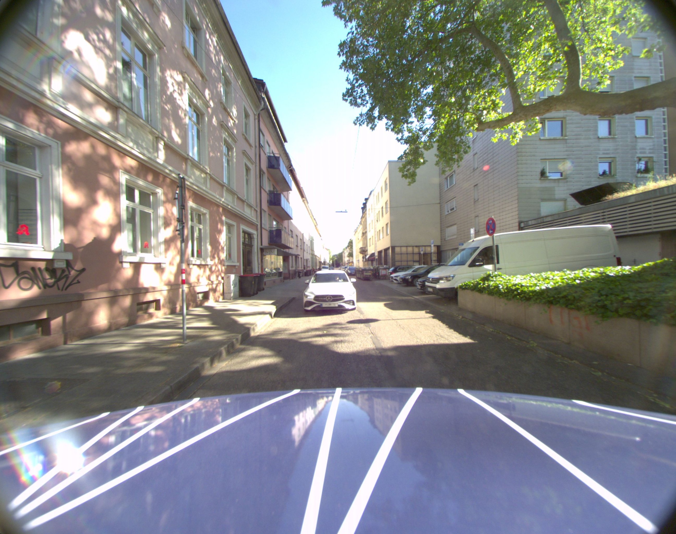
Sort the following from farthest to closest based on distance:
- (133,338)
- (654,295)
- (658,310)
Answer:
(133,338), (654,295), (658,310)

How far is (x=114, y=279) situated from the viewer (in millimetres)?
5306

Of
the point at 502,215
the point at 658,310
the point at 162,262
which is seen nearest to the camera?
the point at 658,310

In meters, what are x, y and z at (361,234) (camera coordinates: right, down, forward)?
(5.58, -8.76, 59.18)

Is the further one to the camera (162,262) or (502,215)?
(502,215)

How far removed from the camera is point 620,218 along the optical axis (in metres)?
10.5

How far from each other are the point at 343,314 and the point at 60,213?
278 inches

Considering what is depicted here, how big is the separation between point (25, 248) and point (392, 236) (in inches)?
1060

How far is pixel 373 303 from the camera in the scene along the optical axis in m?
10.6

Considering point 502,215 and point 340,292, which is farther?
point 502,215

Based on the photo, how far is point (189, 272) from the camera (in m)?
8.00

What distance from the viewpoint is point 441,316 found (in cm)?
782

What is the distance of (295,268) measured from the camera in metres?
28.3

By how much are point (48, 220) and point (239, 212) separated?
8372 millimetres

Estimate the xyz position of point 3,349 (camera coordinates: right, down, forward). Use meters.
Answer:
(-5.02, 1.19, 3.55)

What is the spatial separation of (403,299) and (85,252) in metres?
11.2

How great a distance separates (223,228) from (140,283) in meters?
4.91

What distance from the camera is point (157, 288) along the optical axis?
6583 mm

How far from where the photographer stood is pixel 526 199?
16048 millimetres

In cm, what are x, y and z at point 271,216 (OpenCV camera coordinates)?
(-522, -410, 1813)

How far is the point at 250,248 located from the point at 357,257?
58.5m

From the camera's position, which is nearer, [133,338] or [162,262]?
[133,338]

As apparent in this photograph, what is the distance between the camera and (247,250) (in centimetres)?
1372
